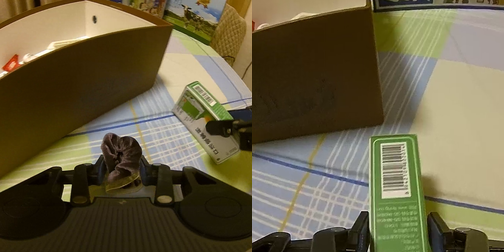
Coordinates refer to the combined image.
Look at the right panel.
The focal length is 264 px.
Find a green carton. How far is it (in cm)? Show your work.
Location: (399, 207)
Edge pixels: (369, 215), (425, 211)
Size in pixels = sqrt((425 - 369)**2 + (215 - 211)**2) = 56 px
Physical size ~ 2.7 cm
Distance = focal length * physical size / size in pixels = 264 * 2.7 / 56 = 12.7 cm
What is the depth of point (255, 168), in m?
0.225
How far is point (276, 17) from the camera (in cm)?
34.6
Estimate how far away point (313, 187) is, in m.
0.213
